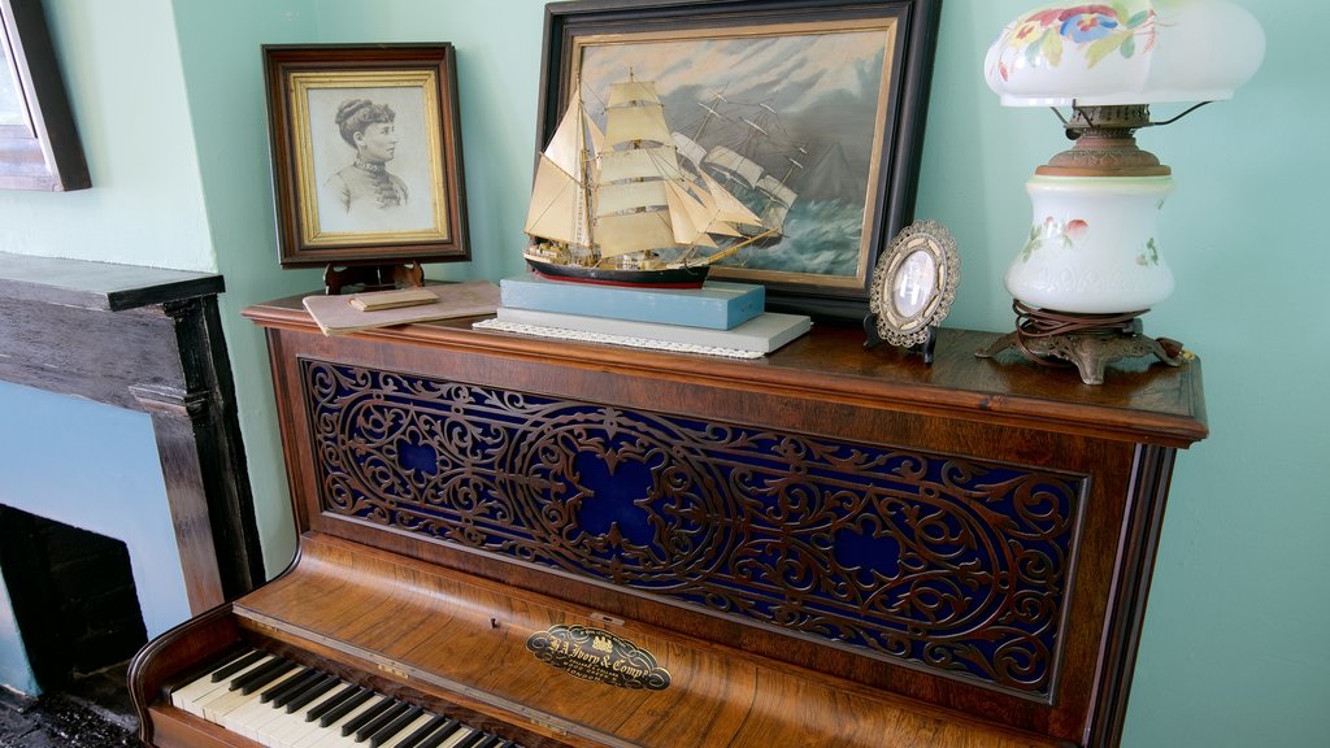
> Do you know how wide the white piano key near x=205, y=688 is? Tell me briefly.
Looks like 2.4 cm.
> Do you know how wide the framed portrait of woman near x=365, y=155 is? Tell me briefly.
Looks like 28.1 cm.
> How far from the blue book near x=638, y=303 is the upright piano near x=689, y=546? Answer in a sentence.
I get 25.3 cm.
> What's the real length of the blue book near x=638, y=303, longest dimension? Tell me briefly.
Somewhere around 26.5 cm.
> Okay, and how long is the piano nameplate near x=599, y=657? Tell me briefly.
Around 15.6 cm long.
